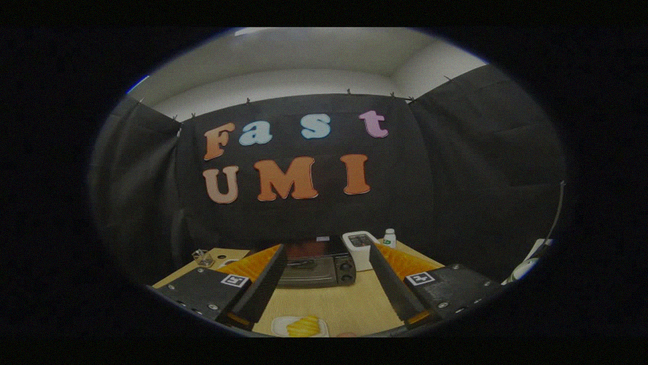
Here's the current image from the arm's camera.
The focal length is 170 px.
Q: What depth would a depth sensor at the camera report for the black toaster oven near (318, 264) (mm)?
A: about 464 mm
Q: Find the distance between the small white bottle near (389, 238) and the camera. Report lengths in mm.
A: about 627 mm
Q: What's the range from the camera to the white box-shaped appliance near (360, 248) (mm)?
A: about 571 mm
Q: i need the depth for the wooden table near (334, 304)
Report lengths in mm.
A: about 408 mm
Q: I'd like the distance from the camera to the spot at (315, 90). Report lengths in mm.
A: about 1209 mm
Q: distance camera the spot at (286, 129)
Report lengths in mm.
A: about 957 mm
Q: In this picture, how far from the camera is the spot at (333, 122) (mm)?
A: about 977 mm
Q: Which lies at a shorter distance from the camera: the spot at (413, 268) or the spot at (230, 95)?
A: the spot at (413, 268)
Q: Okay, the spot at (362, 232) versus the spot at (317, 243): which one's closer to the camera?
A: the spot at (317, 243)
